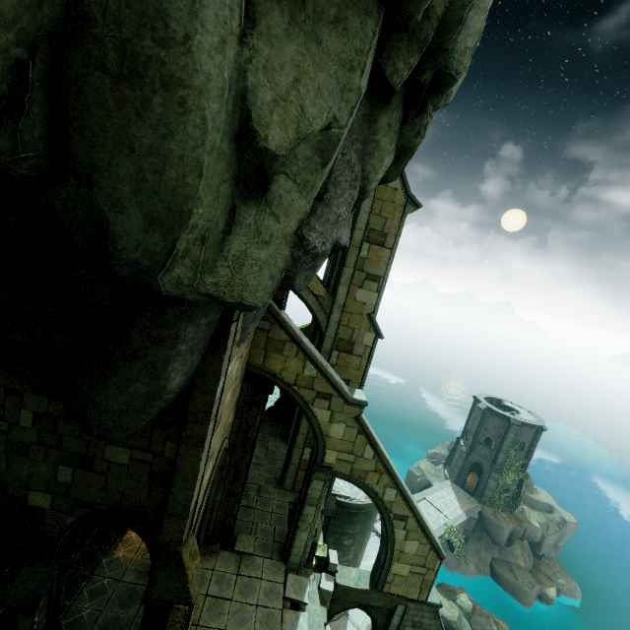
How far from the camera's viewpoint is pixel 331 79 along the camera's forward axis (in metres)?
4.90

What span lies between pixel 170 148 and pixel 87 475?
7.61 metres

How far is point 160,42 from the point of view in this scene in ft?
11.3

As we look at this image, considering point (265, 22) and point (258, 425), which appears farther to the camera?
point (258, 425)

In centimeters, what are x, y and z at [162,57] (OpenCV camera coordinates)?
(-168, -284, 348)

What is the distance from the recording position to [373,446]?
38.5 feet

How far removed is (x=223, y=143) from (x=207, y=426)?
18.9 feet

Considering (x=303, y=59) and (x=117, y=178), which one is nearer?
(x=117, y=178)

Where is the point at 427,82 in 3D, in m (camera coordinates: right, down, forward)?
(2.56, -5.29, 7.15)

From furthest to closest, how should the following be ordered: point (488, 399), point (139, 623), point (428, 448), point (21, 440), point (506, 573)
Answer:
1. point (428, 448)
2. point (488, 399)
3. point (506, 573)
4. point (139, 623)
5. point (21, 440)

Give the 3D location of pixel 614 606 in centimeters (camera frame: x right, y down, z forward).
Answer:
(3970, 3866, 4172)

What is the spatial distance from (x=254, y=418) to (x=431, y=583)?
10.1m

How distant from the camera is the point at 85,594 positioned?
9.98 meters

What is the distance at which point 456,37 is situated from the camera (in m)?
6.58

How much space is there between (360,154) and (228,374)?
604cm

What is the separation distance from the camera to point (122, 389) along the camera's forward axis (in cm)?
601

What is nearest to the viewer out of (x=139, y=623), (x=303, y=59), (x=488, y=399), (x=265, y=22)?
(x=265, y=22)

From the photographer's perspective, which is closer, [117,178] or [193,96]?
[193,96]

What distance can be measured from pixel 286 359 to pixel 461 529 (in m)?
31.4

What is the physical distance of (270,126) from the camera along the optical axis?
4414 mm

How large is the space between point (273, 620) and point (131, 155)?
14.0 metres

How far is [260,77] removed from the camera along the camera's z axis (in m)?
4.21

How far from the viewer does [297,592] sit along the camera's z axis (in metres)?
11.7
